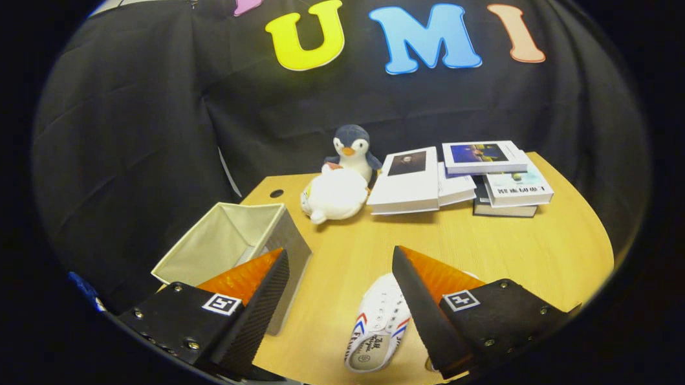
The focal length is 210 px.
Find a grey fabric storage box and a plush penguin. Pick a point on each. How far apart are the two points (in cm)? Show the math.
Grey fabric storage box: pixel (240, 232), depth ≈ 45.7 cm
Plush penguin: pixel (352, 142), depth ≈ 58.1 cm
Gap across the image ≈ 38.2 cm
Depth gap = 58.1 - 45.7 = 12.4 cm
Total distance = √(gap across the image² + depth gap²) = √(38.2² + 12.4²) = 40.2 cm
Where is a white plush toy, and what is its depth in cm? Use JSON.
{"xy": [335, 193], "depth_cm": 51.8}
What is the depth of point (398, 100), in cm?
69.0
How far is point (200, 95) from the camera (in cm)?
89.2
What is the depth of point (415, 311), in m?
0.08
